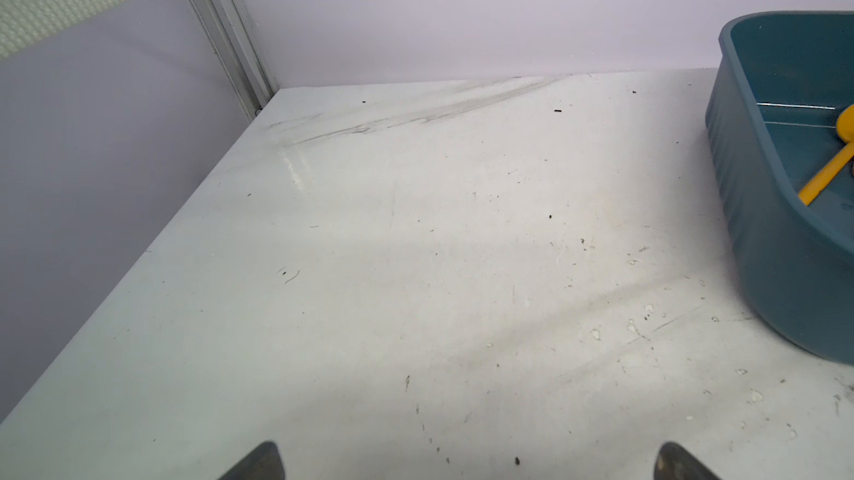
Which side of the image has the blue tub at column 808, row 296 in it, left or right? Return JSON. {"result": "right"}
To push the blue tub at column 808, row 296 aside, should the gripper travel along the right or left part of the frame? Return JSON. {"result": "right"}
